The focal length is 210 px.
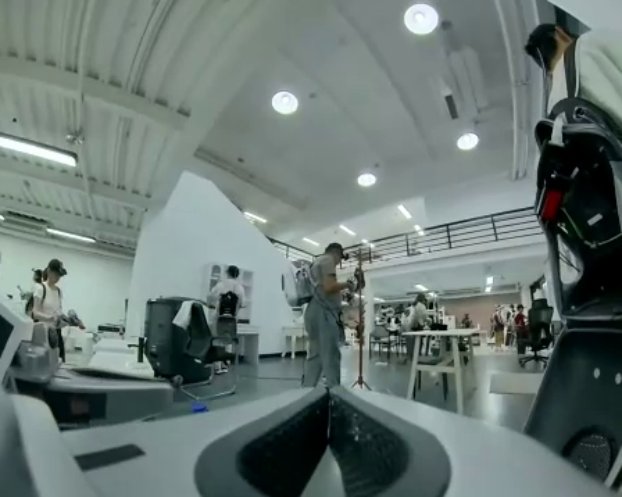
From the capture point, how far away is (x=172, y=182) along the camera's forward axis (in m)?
2.294

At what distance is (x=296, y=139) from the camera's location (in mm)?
5080

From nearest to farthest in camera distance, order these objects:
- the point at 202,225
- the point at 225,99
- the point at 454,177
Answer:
1. the point at 225,99
2. the point at 202,225
3. the point at 454,177

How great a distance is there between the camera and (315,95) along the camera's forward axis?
3.995 metres

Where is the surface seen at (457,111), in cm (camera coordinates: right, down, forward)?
(288.3, -291.3, 340.7)

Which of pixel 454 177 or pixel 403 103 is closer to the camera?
pixel 403 103

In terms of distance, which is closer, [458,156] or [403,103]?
[403,103]

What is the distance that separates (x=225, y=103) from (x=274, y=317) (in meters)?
4.117

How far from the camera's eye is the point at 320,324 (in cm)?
188.6

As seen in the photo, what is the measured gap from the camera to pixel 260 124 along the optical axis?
4.705 meters

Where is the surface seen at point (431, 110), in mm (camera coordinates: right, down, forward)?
(2473, -3050, 3762)

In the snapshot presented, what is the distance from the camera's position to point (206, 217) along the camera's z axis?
3643mm

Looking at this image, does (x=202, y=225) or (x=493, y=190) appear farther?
(x=493, y=190)

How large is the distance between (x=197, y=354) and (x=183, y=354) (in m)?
0.341

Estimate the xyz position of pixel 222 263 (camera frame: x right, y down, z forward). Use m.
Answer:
(-1.642, 0.244, 3.772)

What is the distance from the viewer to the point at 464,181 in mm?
5070

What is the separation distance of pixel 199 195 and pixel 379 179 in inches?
184.43

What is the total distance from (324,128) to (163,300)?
4.731 m

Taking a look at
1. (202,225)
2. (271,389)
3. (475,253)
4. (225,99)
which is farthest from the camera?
(475,253)

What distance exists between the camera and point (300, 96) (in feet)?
13.265

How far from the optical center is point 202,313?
1918mm

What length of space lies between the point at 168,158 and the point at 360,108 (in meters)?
3.902

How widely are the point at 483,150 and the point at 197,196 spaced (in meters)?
6.424
